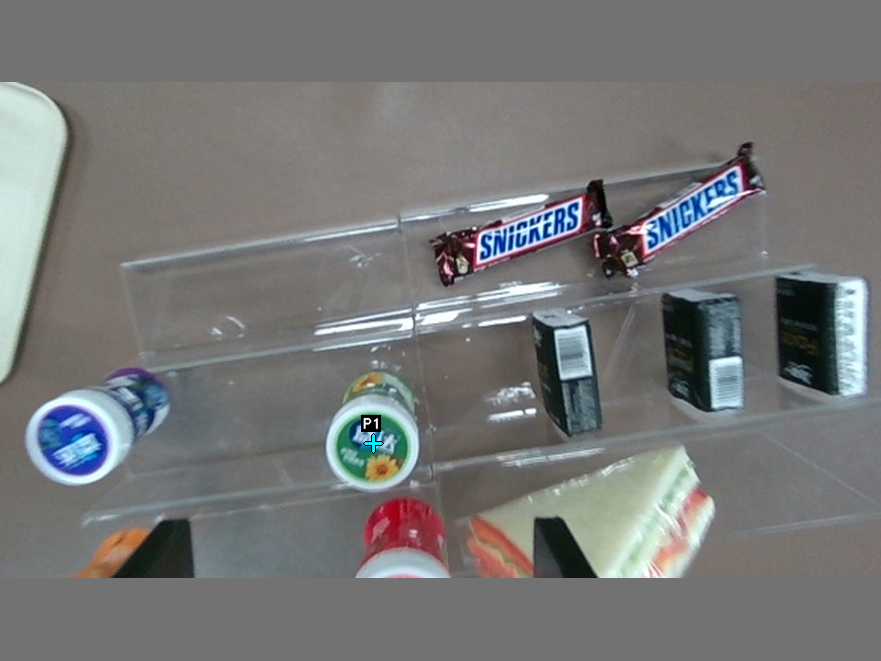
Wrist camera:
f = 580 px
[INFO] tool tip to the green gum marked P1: 18.9 cm.
